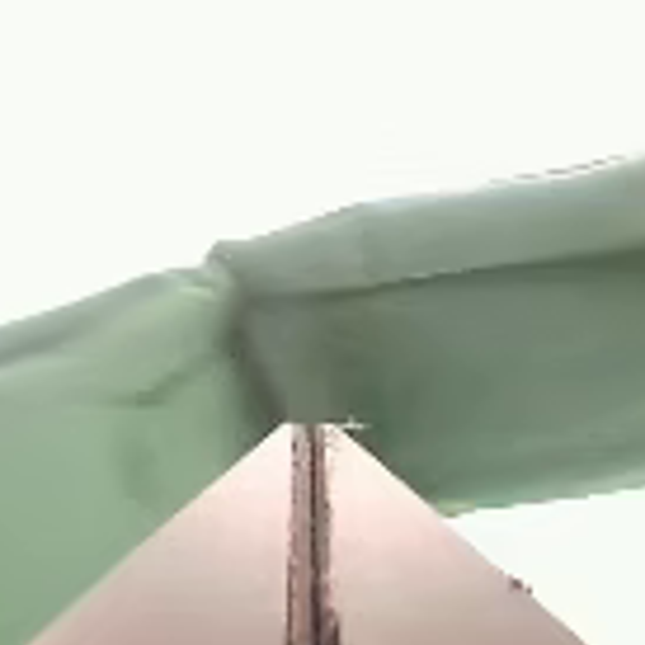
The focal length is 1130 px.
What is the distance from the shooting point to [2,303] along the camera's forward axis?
0.43 m

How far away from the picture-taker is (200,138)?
52.0 cm

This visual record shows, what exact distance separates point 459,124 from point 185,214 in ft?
0.82

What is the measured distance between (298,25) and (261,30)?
0.03m

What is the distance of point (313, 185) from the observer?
1.893 ft

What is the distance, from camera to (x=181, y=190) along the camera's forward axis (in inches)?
19.91

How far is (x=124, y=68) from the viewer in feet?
1.61

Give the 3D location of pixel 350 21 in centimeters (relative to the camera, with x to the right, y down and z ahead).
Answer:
(1.6, -16.8, 62.6)

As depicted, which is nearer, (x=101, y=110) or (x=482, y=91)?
(x=101, y=110)

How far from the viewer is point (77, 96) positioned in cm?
46.8

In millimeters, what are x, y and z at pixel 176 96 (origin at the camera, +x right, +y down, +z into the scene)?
(-66, -103, 513)

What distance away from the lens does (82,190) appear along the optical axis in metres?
0.46

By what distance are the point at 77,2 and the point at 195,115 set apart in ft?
0.25

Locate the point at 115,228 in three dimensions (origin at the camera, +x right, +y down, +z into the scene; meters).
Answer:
(-0.087, -0.039, 0.473)

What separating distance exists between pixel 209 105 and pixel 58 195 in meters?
0.10

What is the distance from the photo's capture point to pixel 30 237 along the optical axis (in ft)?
1.45

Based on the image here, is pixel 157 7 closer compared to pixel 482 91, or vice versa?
pixel 157 7

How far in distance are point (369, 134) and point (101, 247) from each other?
20.8 centimetres

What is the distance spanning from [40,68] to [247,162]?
120 mm

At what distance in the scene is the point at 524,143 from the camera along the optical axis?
0.74 meters
